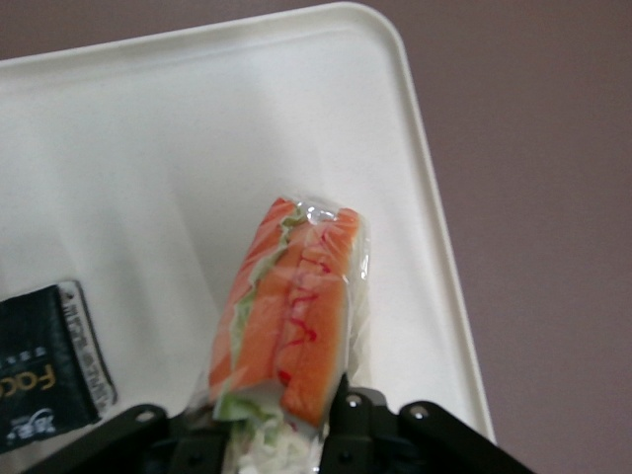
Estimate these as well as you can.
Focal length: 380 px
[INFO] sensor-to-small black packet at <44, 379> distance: 18.4cm
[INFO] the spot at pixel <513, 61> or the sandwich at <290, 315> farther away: the spot at pixel <513, 61>
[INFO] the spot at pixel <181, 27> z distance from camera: 21.9cm
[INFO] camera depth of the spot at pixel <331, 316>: 11.3cm
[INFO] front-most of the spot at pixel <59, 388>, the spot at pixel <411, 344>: the spot at pixel <59, 388>
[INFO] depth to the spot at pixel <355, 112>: 22.7cm
